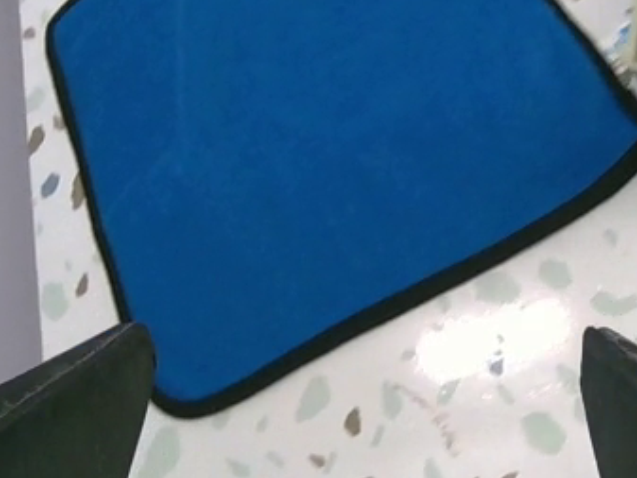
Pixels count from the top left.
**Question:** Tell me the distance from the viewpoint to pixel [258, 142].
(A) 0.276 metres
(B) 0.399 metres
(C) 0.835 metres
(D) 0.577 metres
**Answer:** (B) 0.399 metres

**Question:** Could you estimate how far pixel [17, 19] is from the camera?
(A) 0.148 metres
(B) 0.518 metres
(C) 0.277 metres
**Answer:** (B) 0.518 metres

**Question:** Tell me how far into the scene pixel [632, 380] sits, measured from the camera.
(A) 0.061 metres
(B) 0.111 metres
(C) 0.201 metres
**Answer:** (B) 0.111 metres

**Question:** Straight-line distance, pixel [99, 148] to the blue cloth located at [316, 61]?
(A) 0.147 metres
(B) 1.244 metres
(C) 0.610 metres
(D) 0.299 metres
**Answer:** (A) 0.147 metres

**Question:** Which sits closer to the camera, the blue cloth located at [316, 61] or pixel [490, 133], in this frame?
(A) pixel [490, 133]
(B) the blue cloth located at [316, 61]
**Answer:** (A) pixel [490, 133]

